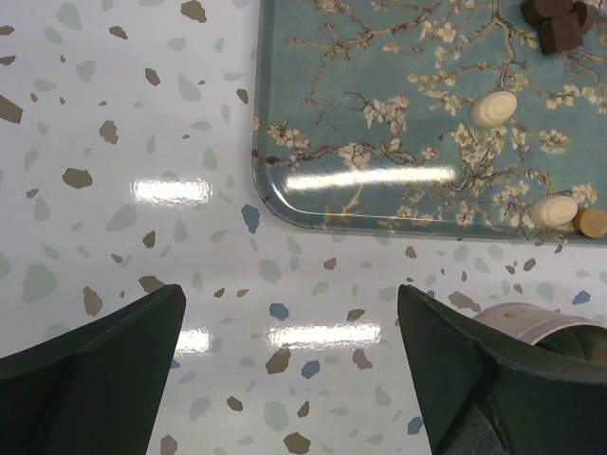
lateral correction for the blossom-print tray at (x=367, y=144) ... Right
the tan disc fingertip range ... 29 centimetres
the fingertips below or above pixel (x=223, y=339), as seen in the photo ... Above
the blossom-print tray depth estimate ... 29 centimetres
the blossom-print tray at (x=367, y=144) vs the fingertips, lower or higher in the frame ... Higher
